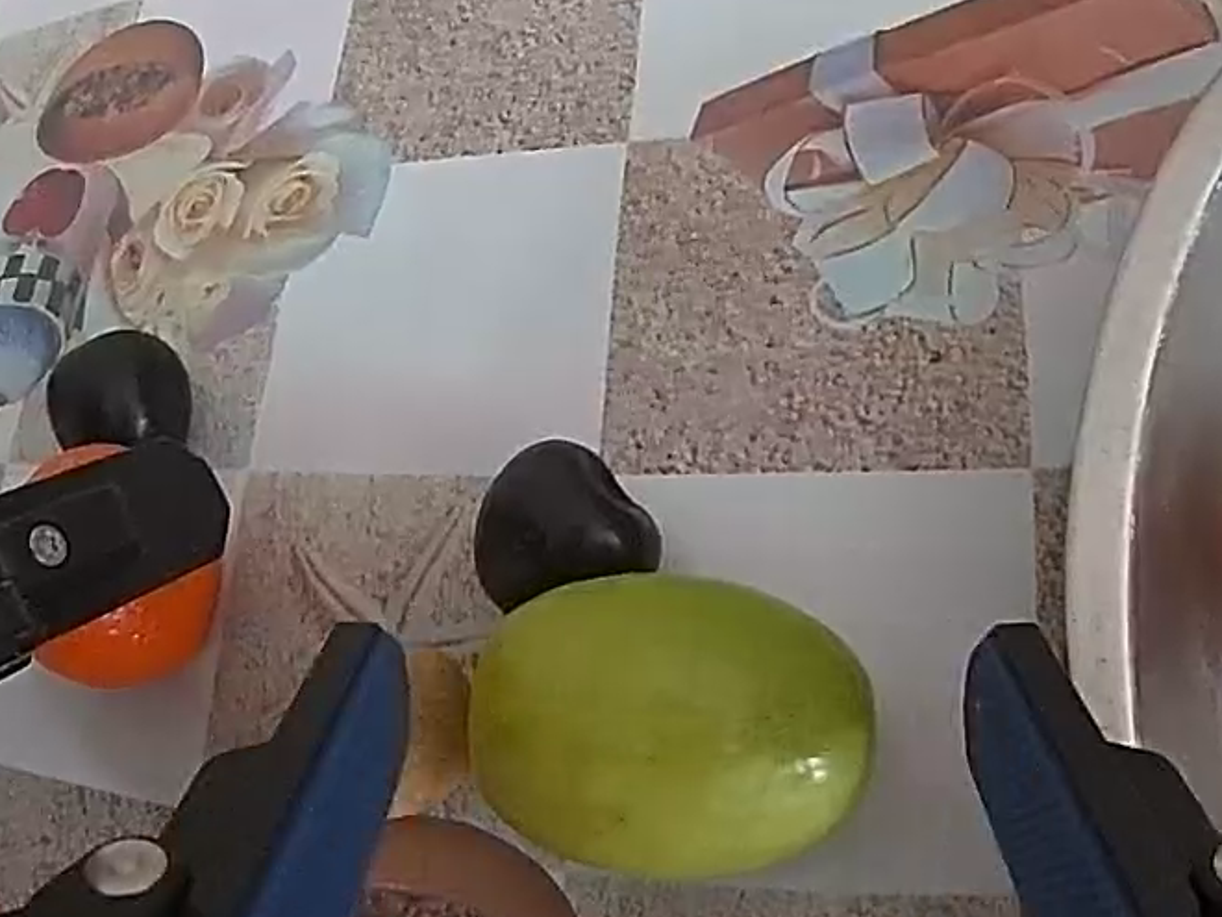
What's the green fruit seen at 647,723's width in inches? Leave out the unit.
1.9
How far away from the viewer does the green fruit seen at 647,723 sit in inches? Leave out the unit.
4.9
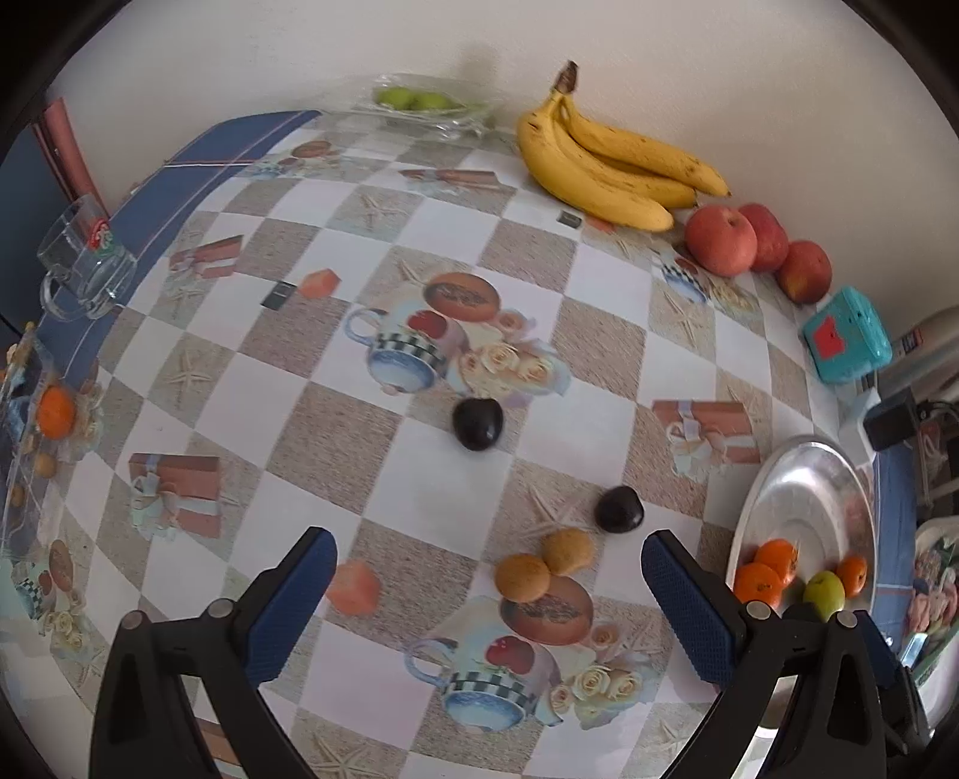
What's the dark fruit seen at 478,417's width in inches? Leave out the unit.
1.0
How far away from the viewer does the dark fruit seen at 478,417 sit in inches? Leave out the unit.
7.5
